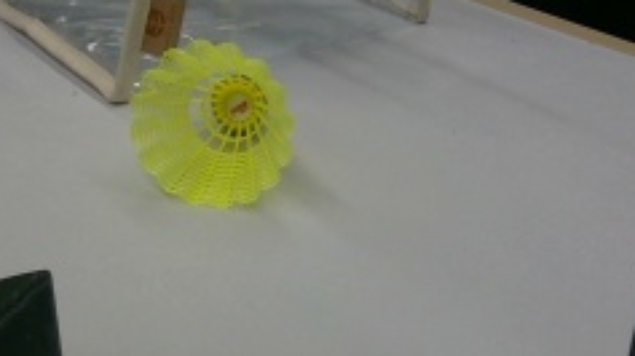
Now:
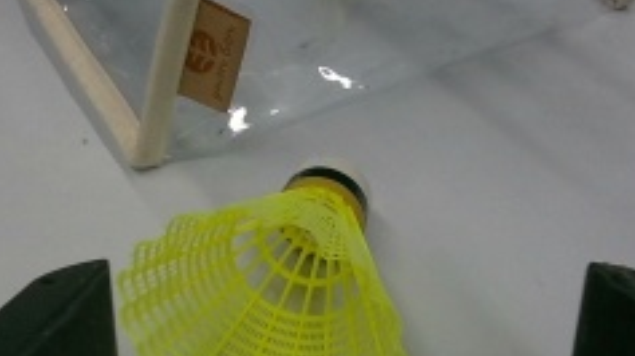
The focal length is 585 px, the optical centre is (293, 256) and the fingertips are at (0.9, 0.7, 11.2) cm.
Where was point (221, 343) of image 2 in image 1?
[187, 165]
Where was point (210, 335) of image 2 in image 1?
[180, 160]
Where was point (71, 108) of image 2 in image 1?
[59, 79]
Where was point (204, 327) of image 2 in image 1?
[176, 155]
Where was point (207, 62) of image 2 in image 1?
[159, 29]
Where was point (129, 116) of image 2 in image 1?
[105, 74]
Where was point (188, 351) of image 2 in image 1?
[169, 165]
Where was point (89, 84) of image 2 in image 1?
[72, 62]
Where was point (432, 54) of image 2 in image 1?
[301, 44]
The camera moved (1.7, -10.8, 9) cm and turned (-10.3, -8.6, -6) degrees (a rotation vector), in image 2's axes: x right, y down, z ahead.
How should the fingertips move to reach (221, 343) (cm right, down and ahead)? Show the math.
In image 1: (187, 165)
Lens distortion: small
Without the rotation = (187, 165) rotated by (10.3, 8.6, 6) degrees = (289, 49)
Shift in y = 49 − 343 = -294 px
Pixels from centre = 49 − 256 = -207 px
Depth = (focal length × move down − pixels from centre × move ahead) ÷ shift = (585 × (-10.8) − (-207) × 9) ÷ (-294) = (-6318 − (-1863)) ÷ (-294) = -4455 ÷ (-294) = 15.2 cm
Right of the camera = (x − centre x) × depth ÷ focal length = (221 − 293) × 15.2 ÷ 585 = -1.9 cm
Down from the camera = (y − centre y) × depth ÷ focal length = (343 − 256) × 15.2 ÷ 585 = 2.3 cm
Offset = (right, down, depth) − fingertips = (-1.9, 2.3, 15.2) − (0.9, 0.7, 11.2) = (-2.8, 1.6, 4.0) cm
Between the fingers? no
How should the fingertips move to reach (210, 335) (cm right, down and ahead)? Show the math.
In image 1: (180, 160)
Lens distortion: small
Without the rotation = (180, 160) rotated by (10.3, 8.6, 6) degrees = (283, 43)
Shift in y = 43 − 335 = -292 px
Pixels from centre = 43 − 256 = -213 px
Depth = (focal length × move down − pixels from centre × move ahead) ÷ shift = (585 × (-10.8) − (-213) × 9) ÷ (-292) = (-6318 − (-1917)) ÷ (-292) = -4401 ÷ (-292) = 15.1 cm
Right of the camera = (x − centre x) × depth ÷ focal length = (210 − 293) × 15.1 ÷ 585 = -2.1 cm
Down from the camera = (y − centre y) × depth ÷ focal length = (335 − 256) × 15.1 ÷ 585 = 2.0 cm
Offset = (right, down, depth) − fingertips = (-2.1, 2.0, 15.1) − (0.9, 0.7, 11.2) = (-3.0, 1.3, 3.9) cm
Between the fingers? no
